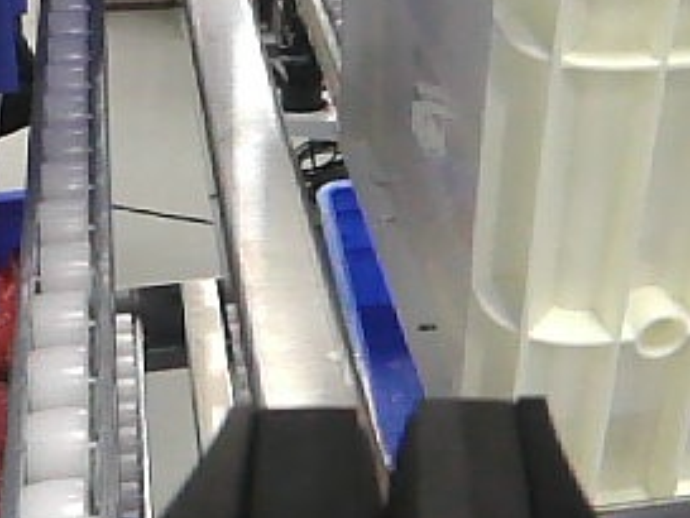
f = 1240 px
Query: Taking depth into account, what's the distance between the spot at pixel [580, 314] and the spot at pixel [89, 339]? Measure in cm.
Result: 23.4 centimeters
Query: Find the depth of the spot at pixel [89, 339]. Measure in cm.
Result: 52.4 centimeters
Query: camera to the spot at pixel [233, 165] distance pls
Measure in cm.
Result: 53.7 centimeters
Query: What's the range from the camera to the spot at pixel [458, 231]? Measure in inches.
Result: 16.5 inches
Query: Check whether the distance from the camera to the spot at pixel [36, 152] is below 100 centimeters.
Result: yes
